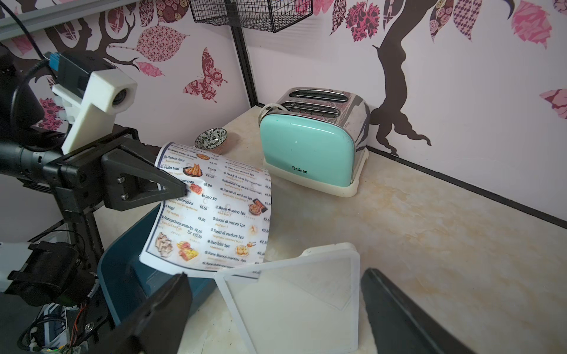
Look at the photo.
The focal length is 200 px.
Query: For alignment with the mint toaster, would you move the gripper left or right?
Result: Right.
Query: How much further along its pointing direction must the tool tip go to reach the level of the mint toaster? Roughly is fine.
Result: Approximately 36 cm.
